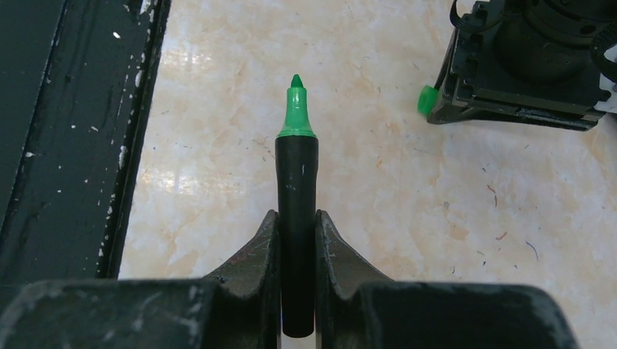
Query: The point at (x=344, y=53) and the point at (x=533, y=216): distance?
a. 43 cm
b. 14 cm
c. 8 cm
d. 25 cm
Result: d
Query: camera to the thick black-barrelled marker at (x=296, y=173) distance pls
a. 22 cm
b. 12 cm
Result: b
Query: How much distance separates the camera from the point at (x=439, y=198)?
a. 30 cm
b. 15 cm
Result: a
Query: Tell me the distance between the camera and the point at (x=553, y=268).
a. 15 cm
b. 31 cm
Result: b
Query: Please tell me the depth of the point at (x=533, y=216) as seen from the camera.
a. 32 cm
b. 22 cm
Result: a
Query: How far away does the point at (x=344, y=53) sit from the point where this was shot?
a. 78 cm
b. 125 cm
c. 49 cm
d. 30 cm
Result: d
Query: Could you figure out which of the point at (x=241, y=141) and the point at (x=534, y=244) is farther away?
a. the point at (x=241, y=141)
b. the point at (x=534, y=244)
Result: b
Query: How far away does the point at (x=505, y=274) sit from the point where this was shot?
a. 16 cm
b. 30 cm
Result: b
